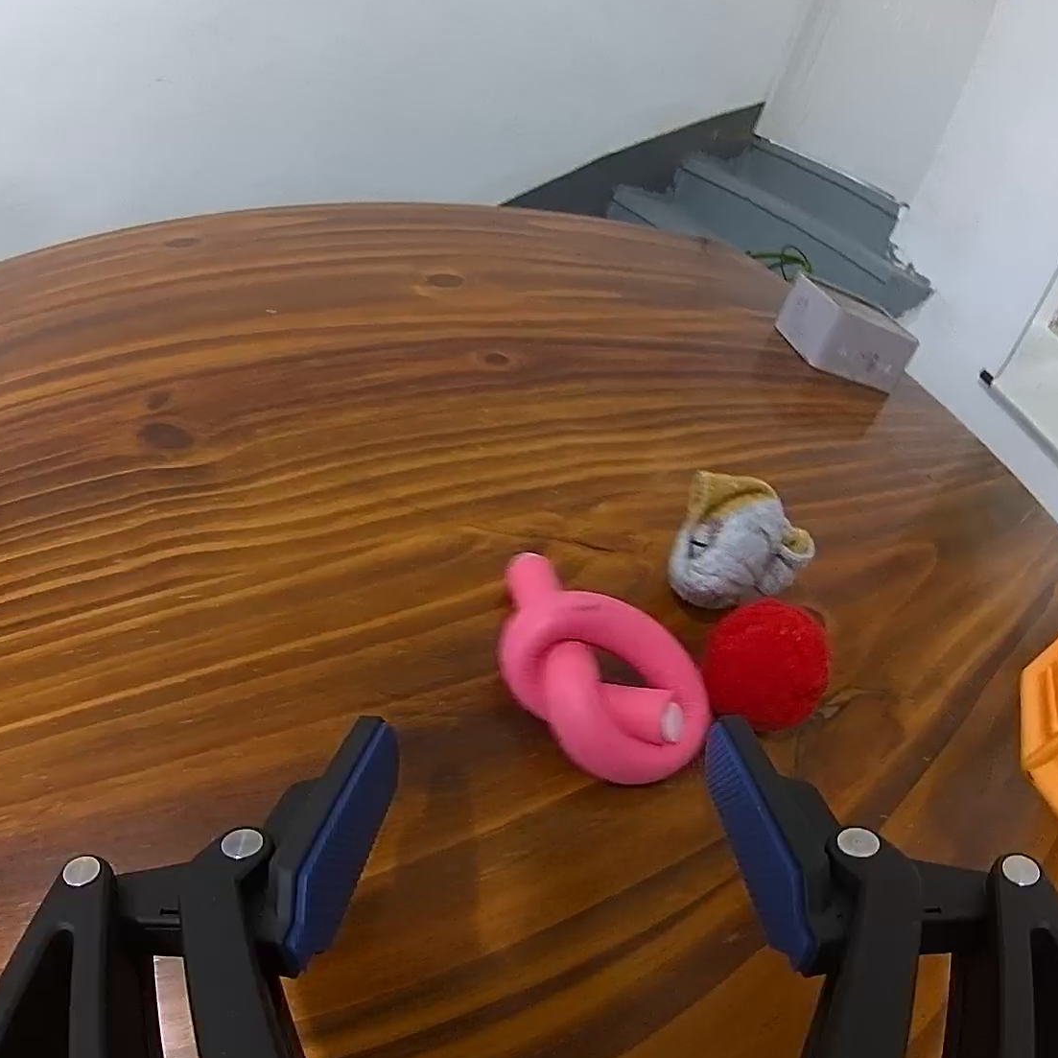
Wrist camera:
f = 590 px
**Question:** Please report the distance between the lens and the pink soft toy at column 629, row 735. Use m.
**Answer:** Roughly 0.154 m.

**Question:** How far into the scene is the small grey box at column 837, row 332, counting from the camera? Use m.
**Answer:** Roughly 0.410 m.

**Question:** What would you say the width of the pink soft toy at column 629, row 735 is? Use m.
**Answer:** Roughly 0.042 m.

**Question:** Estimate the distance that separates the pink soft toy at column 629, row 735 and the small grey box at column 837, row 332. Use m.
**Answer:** Roughly 0.408 m.

